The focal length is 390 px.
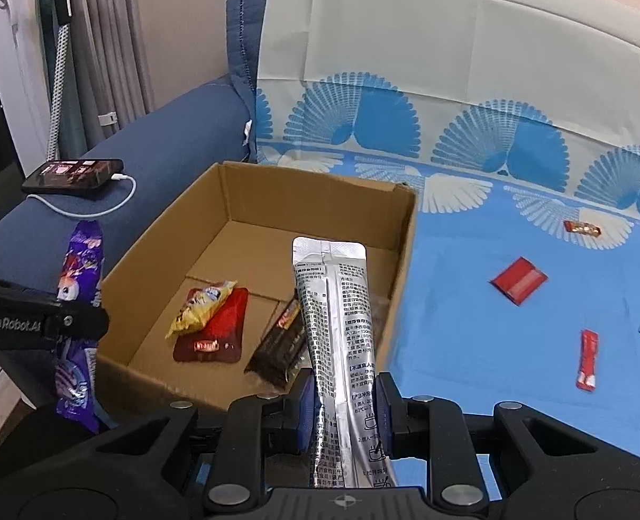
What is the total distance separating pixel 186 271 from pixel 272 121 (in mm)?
409

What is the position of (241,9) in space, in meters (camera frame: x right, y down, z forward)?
(-0.168, -0.517, 0.685)

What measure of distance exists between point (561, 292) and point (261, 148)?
636mm

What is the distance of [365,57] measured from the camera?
67.8 centimetres

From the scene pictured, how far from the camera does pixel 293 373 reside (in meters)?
0.374

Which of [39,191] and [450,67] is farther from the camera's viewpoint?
[450,67]

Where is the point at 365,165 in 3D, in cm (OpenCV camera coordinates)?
(8.9, -18.9, 76.7)

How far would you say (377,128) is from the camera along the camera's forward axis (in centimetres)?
74.0

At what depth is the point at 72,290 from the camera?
0.188m

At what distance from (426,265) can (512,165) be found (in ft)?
1.039

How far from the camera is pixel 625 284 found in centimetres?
49.9

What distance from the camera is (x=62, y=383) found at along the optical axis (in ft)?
0.597

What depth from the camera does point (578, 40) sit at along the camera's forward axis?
52.6 cm

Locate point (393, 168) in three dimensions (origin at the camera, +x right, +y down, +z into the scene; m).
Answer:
(0.143, -0.181, 0.756)

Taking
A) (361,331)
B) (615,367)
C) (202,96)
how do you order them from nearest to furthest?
(361,331)
(615,367)
(202,96)

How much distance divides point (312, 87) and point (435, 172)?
0.295 meters

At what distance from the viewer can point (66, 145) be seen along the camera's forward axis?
84.8cm

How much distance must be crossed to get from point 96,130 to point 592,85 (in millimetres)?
1120

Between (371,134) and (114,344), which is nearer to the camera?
(114,344)

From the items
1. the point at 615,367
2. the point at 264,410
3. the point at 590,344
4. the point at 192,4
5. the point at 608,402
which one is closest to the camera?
the point at 264,410

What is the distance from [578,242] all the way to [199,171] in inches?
26.00

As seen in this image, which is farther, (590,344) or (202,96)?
(202,96)

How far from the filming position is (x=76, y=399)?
0.185 metres
